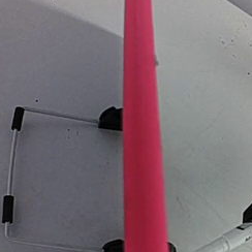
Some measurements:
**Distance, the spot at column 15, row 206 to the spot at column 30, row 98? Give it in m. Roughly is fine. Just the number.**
0.14

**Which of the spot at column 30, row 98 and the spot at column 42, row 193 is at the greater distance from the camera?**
spot at column 30, row 98

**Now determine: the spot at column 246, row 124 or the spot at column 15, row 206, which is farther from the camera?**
spot at column 246, row 124

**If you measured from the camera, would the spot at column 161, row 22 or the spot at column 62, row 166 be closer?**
spot at column 62, row 166

